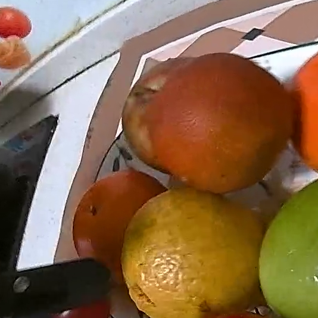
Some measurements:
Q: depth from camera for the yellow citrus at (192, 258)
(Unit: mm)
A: It's 126 mm away.
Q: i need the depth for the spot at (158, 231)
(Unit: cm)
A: It's about 13.5 cm away.
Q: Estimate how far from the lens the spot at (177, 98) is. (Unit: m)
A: It's roughly 0.132 m from the lens.
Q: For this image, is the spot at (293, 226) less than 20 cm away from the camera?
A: yep
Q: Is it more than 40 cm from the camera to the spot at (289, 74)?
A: nope
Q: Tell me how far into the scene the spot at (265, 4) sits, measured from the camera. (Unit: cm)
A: About 27.4 cm from the camera.
